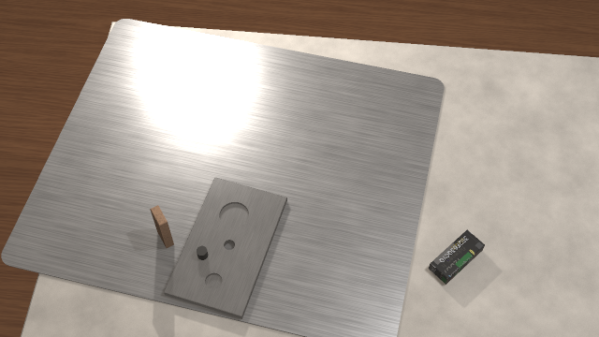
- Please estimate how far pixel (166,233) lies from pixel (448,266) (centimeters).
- 32 centimeters
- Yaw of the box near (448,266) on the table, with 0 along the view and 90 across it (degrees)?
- 47 degrees
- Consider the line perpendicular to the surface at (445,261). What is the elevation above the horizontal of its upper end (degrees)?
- 90 degrees
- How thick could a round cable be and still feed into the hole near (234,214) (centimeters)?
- 3 centimeters
